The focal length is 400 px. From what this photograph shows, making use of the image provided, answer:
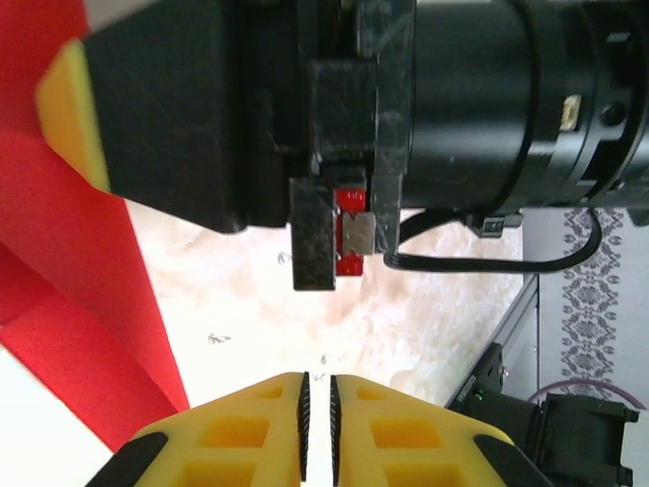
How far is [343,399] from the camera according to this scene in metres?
0.077

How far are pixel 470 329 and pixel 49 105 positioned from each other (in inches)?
16.01

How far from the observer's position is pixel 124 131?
9.6 cm

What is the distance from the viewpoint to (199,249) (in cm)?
16.6

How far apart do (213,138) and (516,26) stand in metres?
0.075

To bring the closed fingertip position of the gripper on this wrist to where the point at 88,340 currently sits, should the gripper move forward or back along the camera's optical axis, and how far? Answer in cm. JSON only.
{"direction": "forward", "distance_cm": 3.9}

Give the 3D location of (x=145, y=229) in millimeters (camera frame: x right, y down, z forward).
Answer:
(-64, -6, 148)

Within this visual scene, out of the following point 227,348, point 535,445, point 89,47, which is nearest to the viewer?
point 89,47

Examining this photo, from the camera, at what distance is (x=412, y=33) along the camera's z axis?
6.5 cm

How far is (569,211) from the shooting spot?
22.57 inches

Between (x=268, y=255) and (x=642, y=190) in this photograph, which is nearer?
(x=642, y=190)

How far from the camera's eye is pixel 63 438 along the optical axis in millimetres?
132

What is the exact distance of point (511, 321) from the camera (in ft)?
1.764

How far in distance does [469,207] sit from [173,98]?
0.081 metres

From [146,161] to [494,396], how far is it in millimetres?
415

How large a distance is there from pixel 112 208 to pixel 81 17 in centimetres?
6.0

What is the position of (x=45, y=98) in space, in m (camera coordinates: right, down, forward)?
(-0.075, -0.041, 0.109)

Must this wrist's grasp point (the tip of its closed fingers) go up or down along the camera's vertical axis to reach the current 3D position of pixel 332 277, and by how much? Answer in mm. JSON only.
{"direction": "up", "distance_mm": 28}

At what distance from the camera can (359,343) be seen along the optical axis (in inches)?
10.29

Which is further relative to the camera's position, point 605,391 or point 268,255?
point 605,391

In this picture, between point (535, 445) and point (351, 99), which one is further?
point (535, 445)

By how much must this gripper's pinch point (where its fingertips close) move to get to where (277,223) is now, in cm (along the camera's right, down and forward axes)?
(-1.2, -4.0, 1.3)

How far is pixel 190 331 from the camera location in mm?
165

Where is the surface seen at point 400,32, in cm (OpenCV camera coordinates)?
(1.4, -3.5, 6.5)

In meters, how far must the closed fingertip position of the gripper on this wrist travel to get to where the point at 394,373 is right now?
0.224

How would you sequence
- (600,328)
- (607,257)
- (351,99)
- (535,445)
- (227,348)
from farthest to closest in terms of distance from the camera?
1. (600,328)
2. (607,257)
3. (535,445)
4. (227,348)
5. (351,99)

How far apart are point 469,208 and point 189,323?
118 mm
